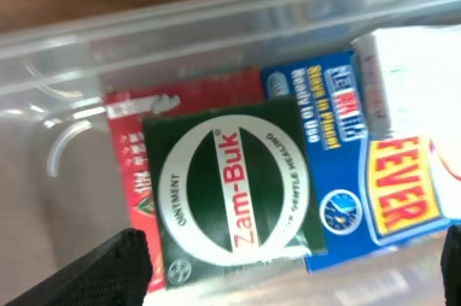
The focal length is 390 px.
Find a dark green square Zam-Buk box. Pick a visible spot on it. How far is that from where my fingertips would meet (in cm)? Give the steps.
Where the fingertips would meet: pixel (282, 247), depth ≈ 9.5 cm
Dark green square Zam-Buk box: pixel (239, 222), depth ≈ 14.8 cm
Ahead = object depth − fingertip depth = 14.8 − 9.5 = 5.3 cm
Right of the fingertips ≈ -1.7 cm
Down from the fingertips ≈ 0.9 cm
Total distance = √(ahead² + right² + down²) = √(5.3² + (-1.7)² + 0.9²) = 5.6 cm
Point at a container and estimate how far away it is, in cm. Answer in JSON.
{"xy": [11, 204], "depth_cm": 18.7}
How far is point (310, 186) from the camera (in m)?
0.157
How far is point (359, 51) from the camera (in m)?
0.189
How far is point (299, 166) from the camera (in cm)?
15.7
